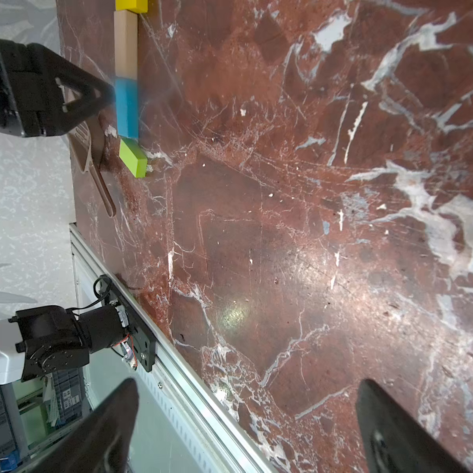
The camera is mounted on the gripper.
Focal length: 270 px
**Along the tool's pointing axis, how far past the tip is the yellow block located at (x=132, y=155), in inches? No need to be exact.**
Around 11 inches to go.

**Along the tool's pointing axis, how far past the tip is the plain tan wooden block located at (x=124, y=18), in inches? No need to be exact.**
Around 11 inches to go.

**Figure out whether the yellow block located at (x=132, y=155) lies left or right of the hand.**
From what I can see, left.

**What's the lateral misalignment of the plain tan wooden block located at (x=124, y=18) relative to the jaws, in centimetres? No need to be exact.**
Just about 13 centimetres left.

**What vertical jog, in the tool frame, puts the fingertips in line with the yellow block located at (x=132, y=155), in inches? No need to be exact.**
The gripper should go 1 inch up.

